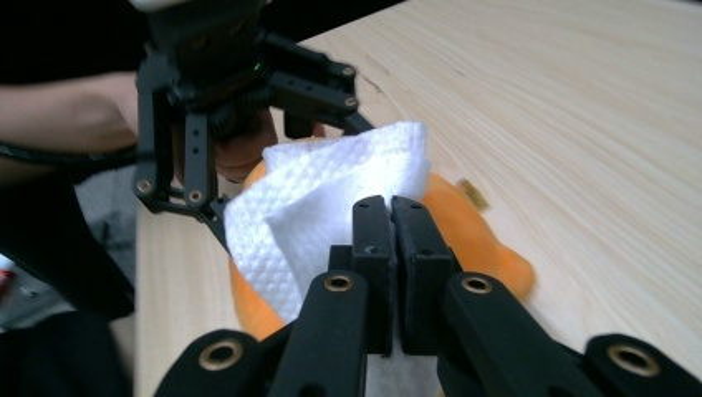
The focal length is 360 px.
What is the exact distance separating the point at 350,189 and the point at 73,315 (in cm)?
36.4

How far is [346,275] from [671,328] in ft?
0.655

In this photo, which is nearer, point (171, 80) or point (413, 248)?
point (413, 248)

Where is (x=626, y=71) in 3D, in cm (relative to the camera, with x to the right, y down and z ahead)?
(24.9, -11.4, 32.3)

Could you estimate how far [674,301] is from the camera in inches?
7.36

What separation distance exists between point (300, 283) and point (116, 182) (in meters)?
1.731

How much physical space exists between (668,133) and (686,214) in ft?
0.263

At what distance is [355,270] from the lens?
7.5 cm

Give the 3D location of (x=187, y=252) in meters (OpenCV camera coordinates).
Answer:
(-0.127, 0.042, 0.279)

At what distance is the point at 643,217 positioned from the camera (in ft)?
0.730

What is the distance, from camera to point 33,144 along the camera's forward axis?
0.860 feet

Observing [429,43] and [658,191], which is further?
[429,43]

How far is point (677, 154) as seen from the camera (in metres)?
0.249

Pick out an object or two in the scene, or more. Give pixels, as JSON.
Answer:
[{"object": "plush", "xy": [489, 240]}]

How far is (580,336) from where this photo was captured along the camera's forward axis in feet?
0.605

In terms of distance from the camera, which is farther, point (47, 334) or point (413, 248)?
point (47, 334)

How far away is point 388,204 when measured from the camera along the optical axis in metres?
0.116

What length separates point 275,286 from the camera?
0.114 meters
